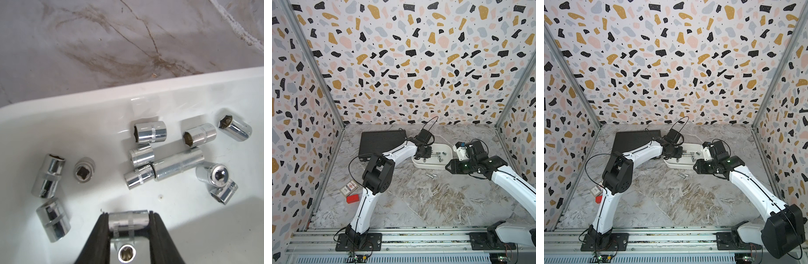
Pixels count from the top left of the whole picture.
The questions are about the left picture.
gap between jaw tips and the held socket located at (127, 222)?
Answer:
0.5 in
